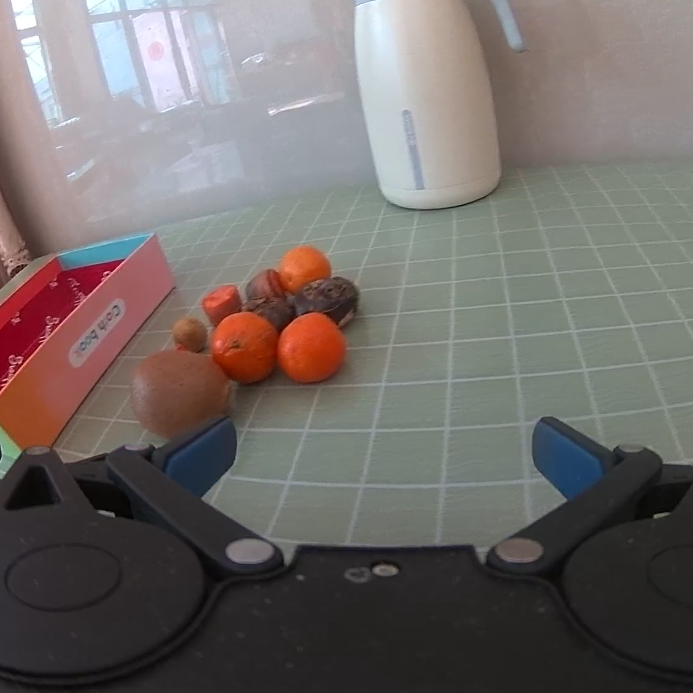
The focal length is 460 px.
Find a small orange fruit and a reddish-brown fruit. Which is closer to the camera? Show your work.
Small orange fruit: pixel (313, 342), depth ≈ 25.1 cm
Reddish-brown fruit: pixel (224, 301), depth ≈ 33.1 cm
Comparison: 25.1 < 33.1
Closer to the camera: small orange fruit
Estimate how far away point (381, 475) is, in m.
0.202
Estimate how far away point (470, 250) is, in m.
0.360
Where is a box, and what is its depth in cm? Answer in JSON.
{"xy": [13, 384], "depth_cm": 22.6}
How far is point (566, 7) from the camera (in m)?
0.400
